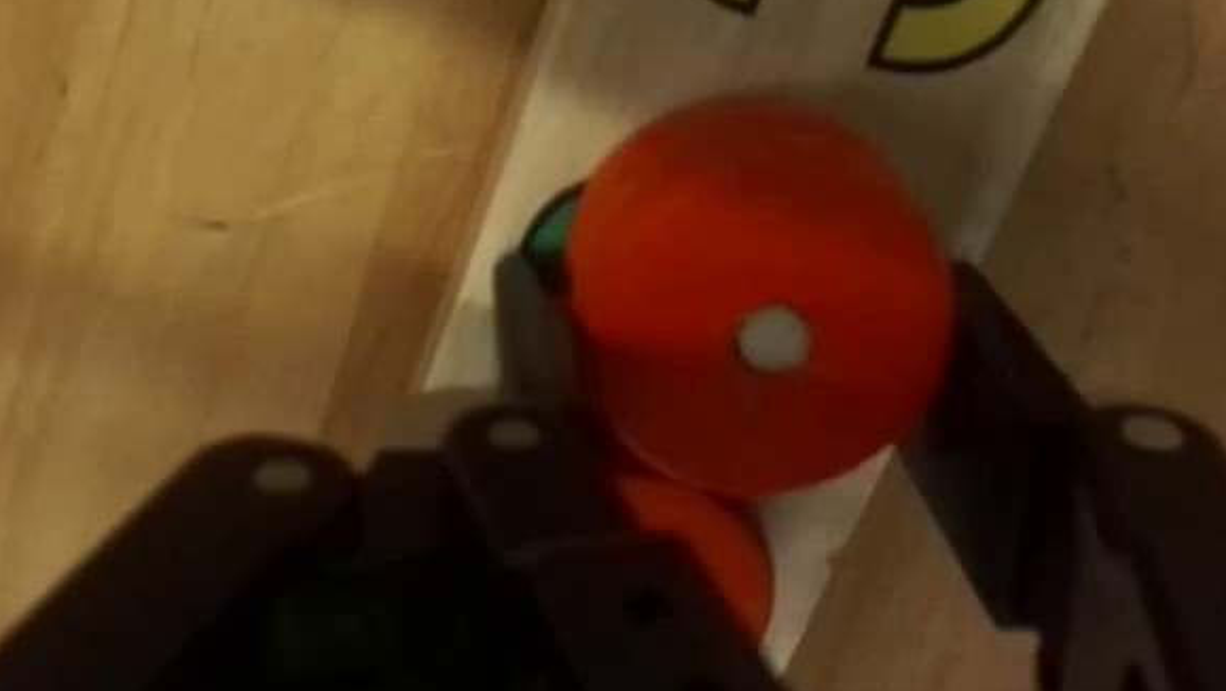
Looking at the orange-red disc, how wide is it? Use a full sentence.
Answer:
Edge to edge, the orange-red disc spans 1.4 inches.
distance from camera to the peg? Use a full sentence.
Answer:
Relative to the camera, the peg sits at a depth of 5.8 inches.
